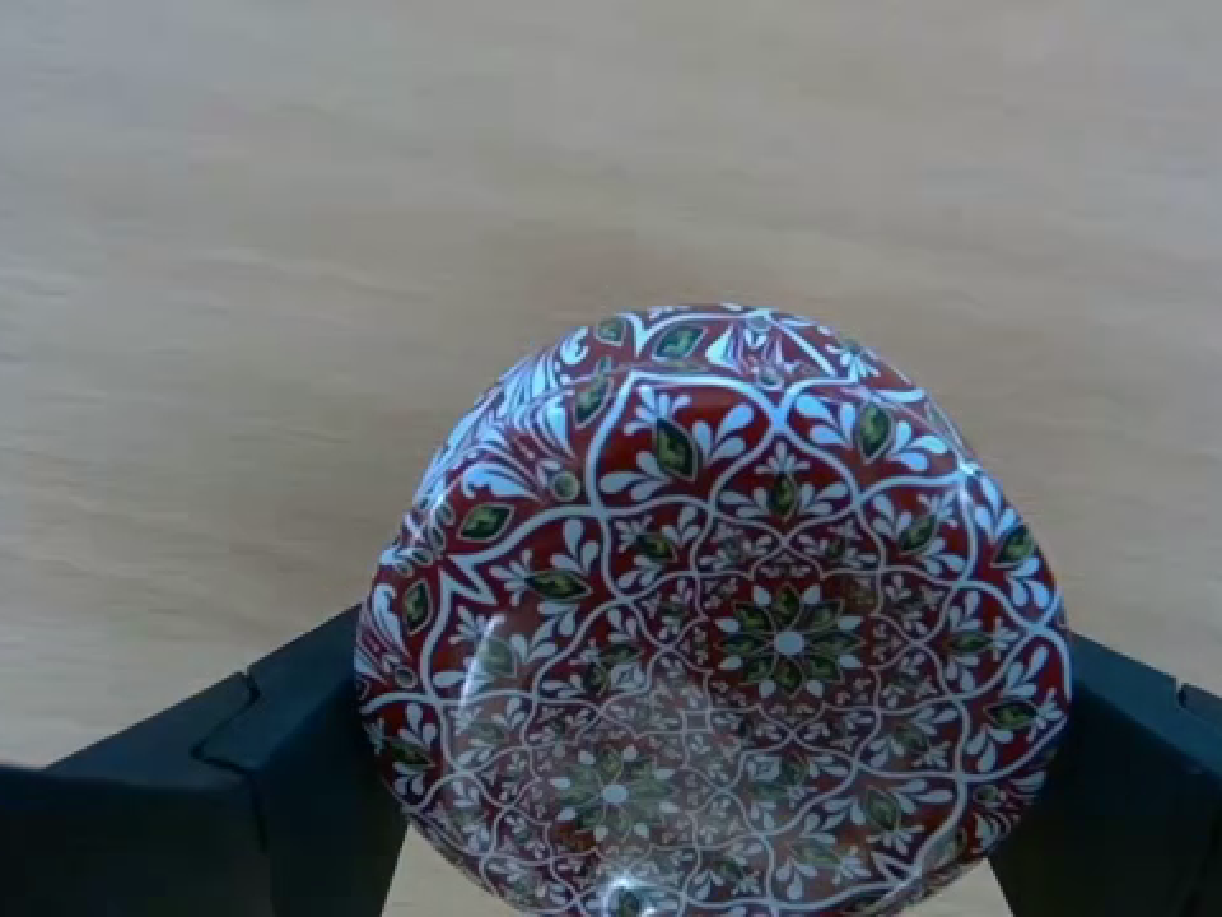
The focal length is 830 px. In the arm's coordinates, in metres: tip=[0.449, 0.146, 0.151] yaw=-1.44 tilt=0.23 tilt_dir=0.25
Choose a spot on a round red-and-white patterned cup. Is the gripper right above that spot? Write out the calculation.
Round red-and-white patterned cup: at (716, 612)
Where the gripper would land: (679, 610)
Gap right in the image ≈ 0.002 m
Gap up in the image ≈ 0.012 m
Image right, in the arm's axes = (cos(yaw), sin(yaw)) = (cos(-1.44), sin(-1.44)) = (0.130, -0.991)
Image up, in the arm's axes = (-sin(yaw), cos(yaw)) = (0.991, 0.130)
Move = gap right × image right + gap up × image up = 0.002 × (0.130, -0.991) + 0.012 × (0.991, 0.130) = (0.012, 0.000) m
Target = tip + move = (0.449, 0.146) + (0.012, 0.000) = (0.461, 0.146) m
Length of the move = √(0.012² + 0.000²) = 0.012 m
Lined up (within 0.02 m)? 0.012 < 0.02, so yes
